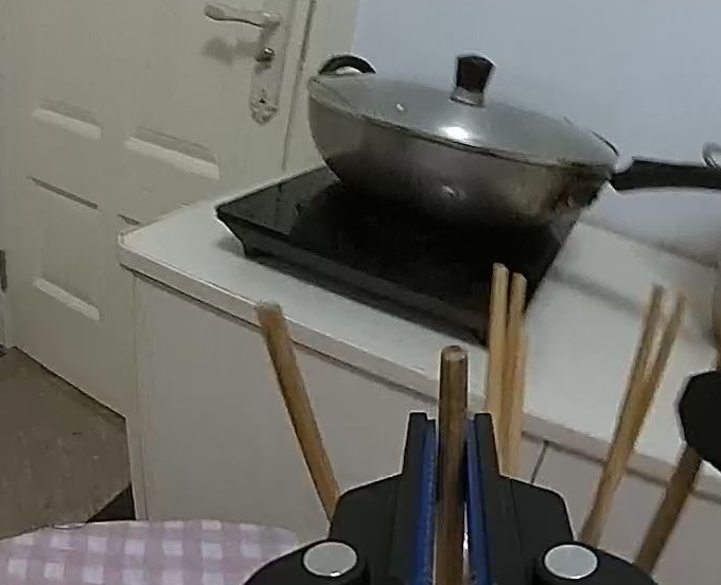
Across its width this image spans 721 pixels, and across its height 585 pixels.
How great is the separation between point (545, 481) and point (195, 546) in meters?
0.251

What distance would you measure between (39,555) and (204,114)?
880 mm

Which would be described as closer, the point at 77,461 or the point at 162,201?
the point at 162,201

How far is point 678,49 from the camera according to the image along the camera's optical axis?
0.726m

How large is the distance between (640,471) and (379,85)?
448 mm

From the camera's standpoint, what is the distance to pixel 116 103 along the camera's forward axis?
1.168 m

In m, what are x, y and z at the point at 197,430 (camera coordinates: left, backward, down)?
(0.154, -0.595, 0.129)

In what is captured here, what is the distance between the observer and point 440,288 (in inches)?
19.99

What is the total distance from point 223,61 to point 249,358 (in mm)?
673

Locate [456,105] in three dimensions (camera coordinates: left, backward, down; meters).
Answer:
(-0.093, -0.627, -0.185)

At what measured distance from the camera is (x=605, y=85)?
2.576 feet

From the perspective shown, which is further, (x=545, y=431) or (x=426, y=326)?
(x=426, y=326)

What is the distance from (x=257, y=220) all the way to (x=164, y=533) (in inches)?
10.88

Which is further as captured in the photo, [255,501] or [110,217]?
[110,217]

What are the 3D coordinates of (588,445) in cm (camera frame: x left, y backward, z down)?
(-15.6, -42.7, 10.8)

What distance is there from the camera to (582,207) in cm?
55.9

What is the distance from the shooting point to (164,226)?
616 millimetres

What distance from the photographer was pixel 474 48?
847 mm

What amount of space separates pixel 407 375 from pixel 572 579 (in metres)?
0.398

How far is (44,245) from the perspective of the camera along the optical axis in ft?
4.624

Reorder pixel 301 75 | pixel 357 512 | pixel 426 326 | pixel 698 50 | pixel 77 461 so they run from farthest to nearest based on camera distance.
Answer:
1. pixel 77 461
2. pixel 301 75
3. pixel 698 50
4. pixel 426 326
5. pixel 357 512

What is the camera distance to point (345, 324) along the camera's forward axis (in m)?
0.509

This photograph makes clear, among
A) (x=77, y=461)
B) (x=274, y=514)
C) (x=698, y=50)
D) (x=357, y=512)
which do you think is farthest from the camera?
(x=77, y=461)
